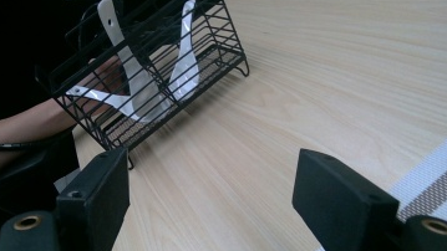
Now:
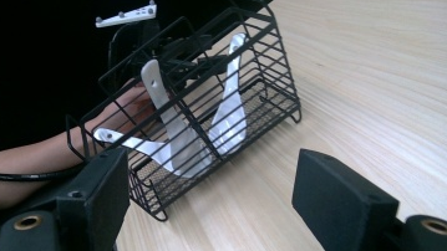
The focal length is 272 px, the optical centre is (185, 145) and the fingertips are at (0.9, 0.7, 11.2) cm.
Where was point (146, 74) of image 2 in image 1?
[102, 11]
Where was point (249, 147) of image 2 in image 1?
[203, 95]
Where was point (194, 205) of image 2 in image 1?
[156, 151]
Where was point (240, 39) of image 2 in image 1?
[192, 4]
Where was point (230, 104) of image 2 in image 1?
[187, 62]
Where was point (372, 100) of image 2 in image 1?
[310, 51]
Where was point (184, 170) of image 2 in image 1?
[142, 114]
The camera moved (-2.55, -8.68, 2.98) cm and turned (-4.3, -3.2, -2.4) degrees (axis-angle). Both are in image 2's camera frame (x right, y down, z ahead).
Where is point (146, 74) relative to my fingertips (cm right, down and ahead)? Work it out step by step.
Match in image 1: (102, 11)
Lens distortion: small
Corrected for the turn = (102, 11) rotated by (4.3, 3.2, 2.4) degrees = (122, -16)
Parallax in y = -16 - 74 = -90 px
Pixels from centre = -16 - 145 = -161 px
Depth = (focal length * move down - pixels from centre * move ahead) / parallax = (272 * (-8.68) - (-161) * 2.98) / (-90) = (-2360.96 - (-479.78)) / (-90) = -1881.18 / (-90) = 20.9 cm
Right of the camera = (x - centre x) * depth / focal length = (146 - 185) * 20.9 / 272 = -3.0 cm
Down from the camera = (y - centre y) * depth / focal length = (74 - 145) * 20.9 / 272 = -5.5 cm
From the fingertips = (right, down, depth) - fingertips = (-3.0, -5.5, 20.9) - (0.9, 0.7, 11.2) = (-3.9, -6.2, 9.7) cm
Is that point where the fingertips would close? no
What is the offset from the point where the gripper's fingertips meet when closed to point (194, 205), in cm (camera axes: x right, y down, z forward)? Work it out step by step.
Match in image 1: (156, 151)
Lens distortion: small
Corrected for the turn = (156, 151) rotated by (4.3, 3.2, 2.4) degrees = (171, 130)
Parallax in y = 130 - 205 = -75 px
Pixels from centre = 130 - 145 = -15 px
Depth = (focal length * move down - pixels from centre * move ahead) / parallax = (272 * (-8.68) - (-15) * 2.98) / (-75) = (-2360.96 - (-44.7)) / (-75) = -2316.26 / (-75) = 30.9 cm
Right of the camera = (x - centre x) * depth / focal length = (194 - 185) * 30.9 / 272 = 1.0 cm
Down from the camera = (y - centre y) * depth / focal length = (205 - 145) * 30.9 / 272 = 6.8 cm
From the fingertips = (right, down, depth) - fingertips = (1.0, 6.8, 30.9) - (0.9, 0.7, 11.2) = (0.1, 6.1, 19.7) cm
Is that point where the fingertips would close? no
